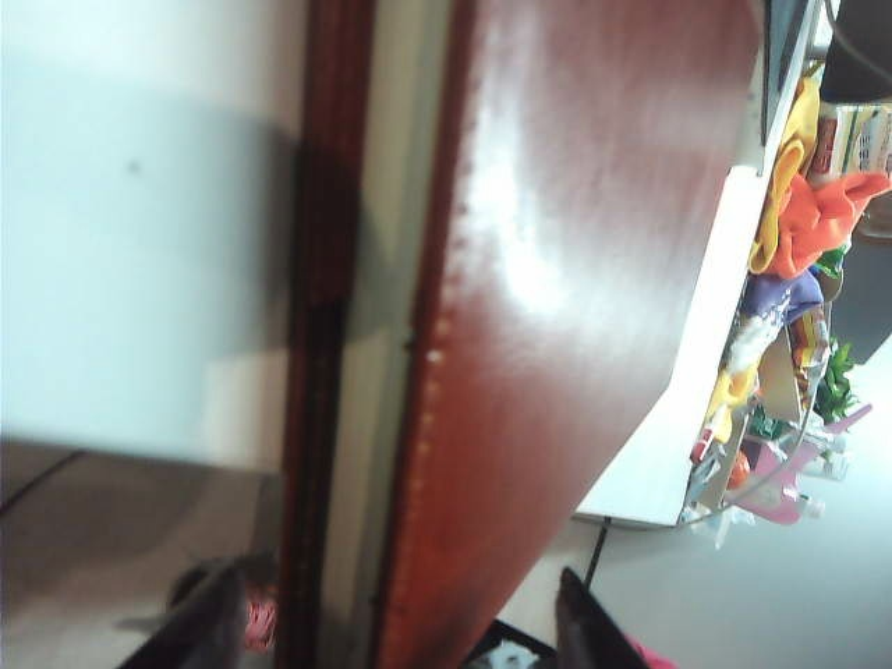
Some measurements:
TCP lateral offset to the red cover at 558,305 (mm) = right by 25
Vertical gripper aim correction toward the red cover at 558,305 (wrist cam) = up
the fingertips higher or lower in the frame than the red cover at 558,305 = lower
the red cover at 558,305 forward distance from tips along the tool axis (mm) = 27
